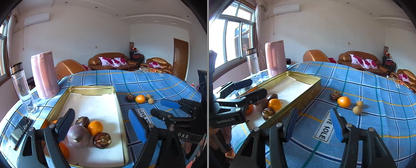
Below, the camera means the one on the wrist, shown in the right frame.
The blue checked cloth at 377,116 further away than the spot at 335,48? no
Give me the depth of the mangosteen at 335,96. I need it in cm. around 25.2 cm
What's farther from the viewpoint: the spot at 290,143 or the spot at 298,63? the spot at 298,63
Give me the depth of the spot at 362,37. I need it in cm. around 218.6 cm
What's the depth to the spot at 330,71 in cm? around 40.6 cm
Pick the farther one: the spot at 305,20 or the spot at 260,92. the spot at 305,20
